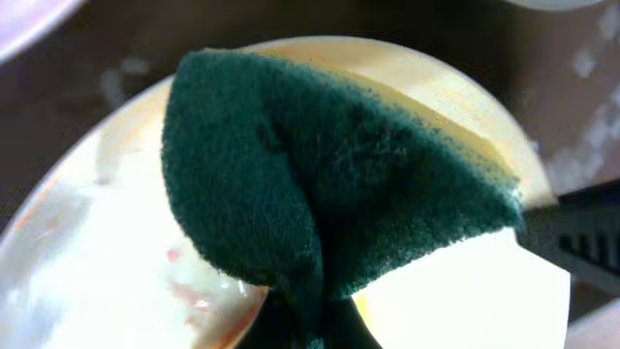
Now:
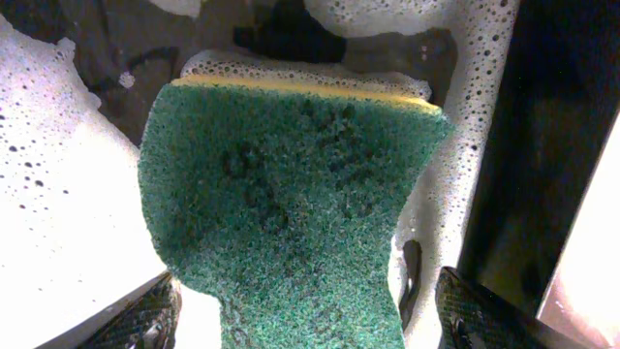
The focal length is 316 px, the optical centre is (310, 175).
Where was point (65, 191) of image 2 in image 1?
out of view
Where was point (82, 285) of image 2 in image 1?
out of view
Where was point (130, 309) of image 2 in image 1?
on the gripper
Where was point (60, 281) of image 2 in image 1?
out of view
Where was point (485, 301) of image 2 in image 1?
on the gripper
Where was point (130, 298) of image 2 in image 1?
on the gripper
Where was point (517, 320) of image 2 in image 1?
on the gripper
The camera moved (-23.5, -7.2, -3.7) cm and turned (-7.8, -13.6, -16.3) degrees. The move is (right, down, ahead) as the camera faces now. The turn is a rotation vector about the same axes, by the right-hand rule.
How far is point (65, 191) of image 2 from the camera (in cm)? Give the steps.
Same point in image 1: out of view, so can't triangulate
Estimated depth ~ 9.9 cm
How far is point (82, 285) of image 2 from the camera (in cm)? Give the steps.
Same point in image 1: out of view, so can't triangulate
Estimated depth ~ 11.3 cm
